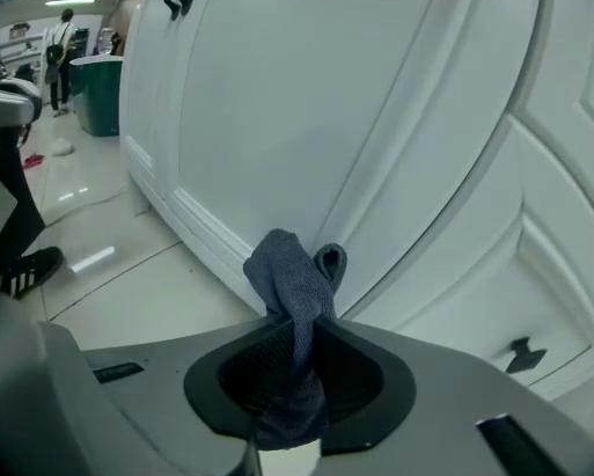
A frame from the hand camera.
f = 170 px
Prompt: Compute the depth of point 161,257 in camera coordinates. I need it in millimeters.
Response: 408mm

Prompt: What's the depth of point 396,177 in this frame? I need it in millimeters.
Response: 75mm

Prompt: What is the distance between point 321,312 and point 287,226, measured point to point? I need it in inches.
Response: 2.5in

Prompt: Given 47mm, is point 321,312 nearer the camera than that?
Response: no

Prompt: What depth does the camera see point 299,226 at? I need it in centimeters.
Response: 12.5cm

